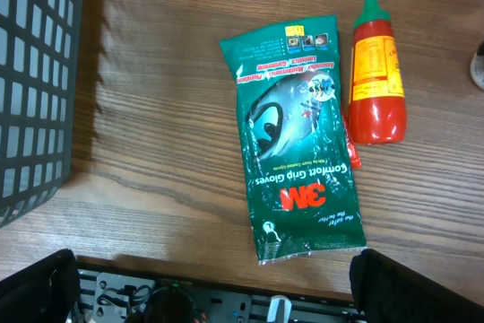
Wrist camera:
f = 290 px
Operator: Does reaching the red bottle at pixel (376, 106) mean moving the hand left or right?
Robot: right
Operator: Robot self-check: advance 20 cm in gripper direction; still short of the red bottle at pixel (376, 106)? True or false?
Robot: true
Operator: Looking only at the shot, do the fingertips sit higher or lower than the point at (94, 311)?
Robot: higher
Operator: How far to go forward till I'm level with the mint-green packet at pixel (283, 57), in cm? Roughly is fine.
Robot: 29 cm
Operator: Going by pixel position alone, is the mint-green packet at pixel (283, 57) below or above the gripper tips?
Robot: above
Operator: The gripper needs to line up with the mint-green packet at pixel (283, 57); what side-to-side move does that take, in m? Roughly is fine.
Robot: right: 0.07 m
